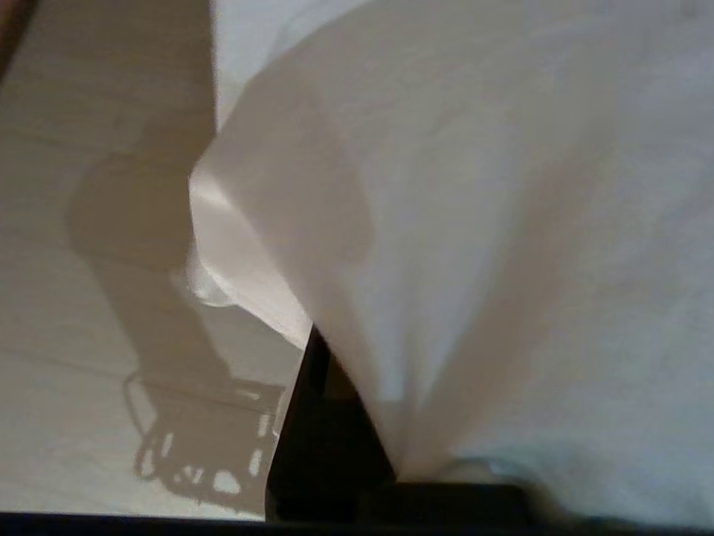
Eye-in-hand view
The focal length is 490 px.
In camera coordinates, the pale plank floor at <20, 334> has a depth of 32.3 in.
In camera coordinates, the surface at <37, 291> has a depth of 33.0 in.
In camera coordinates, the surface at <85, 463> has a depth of 30.2 in.
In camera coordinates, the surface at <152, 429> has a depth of 30.9 in.
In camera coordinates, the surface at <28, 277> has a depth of 33.2 in.
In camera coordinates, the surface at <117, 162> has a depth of 35.2 in.
